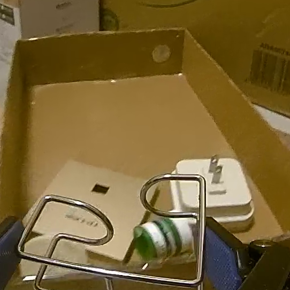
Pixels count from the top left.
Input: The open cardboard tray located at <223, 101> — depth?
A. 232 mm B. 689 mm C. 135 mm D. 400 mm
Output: D
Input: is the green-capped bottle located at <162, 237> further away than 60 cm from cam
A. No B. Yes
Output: A
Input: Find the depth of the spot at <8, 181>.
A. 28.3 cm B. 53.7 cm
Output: A
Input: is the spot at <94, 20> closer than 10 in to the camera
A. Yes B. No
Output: B
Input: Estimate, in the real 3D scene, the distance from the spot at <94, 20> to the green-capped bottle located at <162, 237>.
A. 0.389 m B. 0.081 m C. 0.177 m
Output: A
